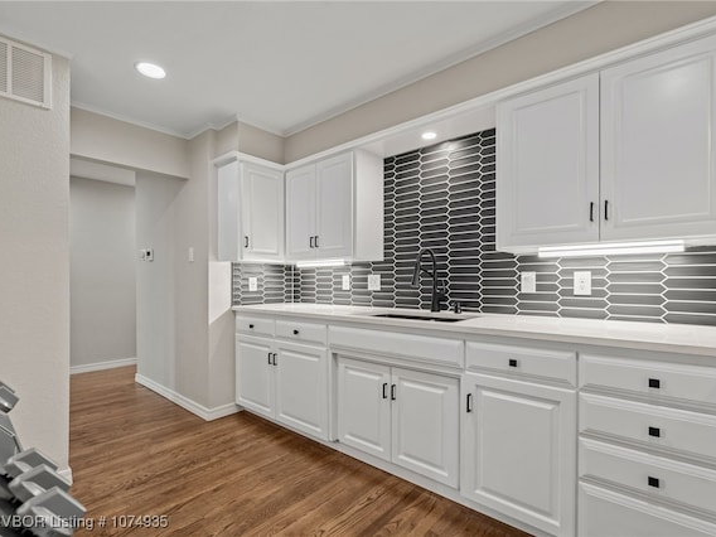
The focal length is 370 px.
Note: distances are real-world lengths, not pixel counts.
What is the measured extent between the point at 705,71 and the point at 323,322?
2.33 metres

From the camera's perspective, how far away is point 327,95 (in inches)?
113

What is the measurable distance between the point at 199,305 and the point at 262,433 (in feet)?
4.11

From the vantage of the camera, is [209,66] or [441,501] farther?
[209,66]

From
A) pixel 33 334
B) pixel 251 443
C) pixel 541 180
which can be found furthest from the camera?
pixel 251 443

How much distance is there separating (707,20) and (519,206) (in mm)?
1001

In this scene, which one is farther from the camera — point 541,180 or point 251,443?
point 251,443

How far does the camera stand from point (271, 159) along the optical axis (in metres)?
3.52

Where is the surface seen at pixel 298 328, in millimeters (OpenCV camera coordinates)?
(-440, 445, 2789)

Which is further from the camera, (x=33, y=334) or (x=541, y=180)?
(x=33, y=334)

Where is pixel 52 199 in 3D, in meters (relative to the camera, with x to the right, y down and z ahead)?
(-1.80, -0.41, 2.29)

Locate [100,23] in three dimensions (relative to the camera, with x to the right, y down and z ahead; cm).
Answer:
(-140, -134, 210)

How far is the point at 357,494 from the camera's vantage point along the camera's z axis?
2.08 metres

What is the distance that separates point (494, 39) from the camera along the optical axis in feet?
6.95

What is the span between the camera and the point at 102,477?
92.5 inches

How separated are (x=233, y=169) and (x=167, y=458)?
2250mm

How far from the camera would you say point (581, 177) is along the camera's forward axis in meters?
1.75

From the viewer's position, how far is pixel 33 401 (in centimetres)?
221

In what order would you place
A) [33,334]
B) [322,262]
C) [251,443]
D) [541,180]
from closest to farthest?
[541,180]
[33,334]
[251,443]
[322,262]

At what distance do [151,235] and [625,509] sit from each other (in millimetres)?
4492

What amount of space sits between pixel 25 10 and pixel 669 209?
10.7 feet

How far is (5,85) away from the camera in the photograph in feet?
7.03

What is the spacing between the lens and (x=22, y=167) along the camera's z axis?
218 centimetres
